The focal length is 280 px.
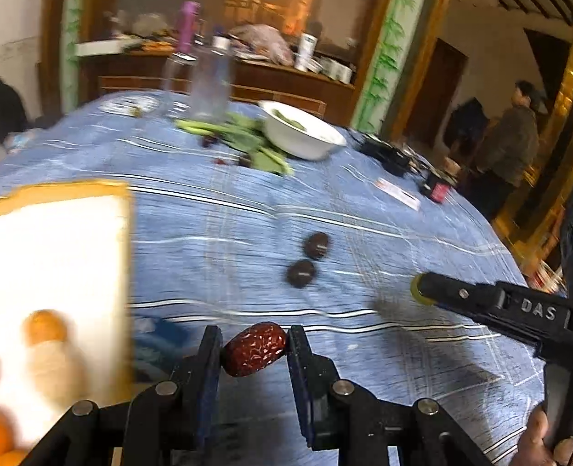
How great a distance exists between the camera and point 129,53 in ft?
2.748

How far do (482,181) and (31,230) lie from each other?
3.693 metres

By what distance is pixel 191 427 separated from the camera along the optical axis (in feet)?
0.193

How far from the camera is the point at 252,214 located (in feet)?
0.966

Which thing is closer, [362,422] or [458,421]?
[362,422]

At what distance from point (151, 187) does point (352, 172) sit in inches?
13.09

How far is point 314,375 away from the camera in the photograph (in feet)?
0.272

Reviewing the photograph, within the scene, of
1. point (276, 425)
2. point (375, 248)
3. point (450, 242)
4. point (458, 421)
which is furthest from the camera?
point (450, 242)

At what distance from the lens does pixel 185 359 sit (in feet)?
0.288

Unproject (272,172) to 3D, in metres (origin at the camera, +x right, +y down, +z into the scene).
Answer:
(-0.016, -0.076, 0.352)

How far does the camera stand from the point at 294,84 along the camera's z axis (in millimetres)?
1031

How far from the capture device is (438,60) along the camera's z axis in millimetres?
3487

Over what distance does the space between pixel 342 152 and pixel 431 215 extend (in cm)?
20.9

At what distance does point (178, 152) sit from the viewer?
372mm

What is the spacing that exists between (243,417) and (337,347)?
0.090 m

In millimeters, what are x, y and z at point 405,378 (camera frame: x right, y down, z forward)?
(100, 113, 191)

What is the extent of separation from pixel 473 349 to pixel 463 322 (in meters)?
0.035

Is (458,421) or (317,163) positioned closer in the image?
(458,421)

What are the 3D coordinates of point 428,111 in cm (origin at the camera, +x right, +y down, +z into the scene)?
(237.2, -202.7, 392.1)

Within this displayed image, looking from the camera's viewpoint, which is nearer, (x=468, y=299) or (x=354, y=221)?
(x=468, y=299)

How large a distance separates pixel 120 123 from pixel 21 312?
388mm

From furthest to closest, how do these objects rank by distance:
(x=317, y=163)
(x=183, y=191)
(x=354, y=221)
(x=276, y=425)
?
(x=317, y=163) > (x=354, y=221) > (x=183, y=191) > (x=276, y=425)

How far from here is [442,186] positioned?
49.1 centimetres
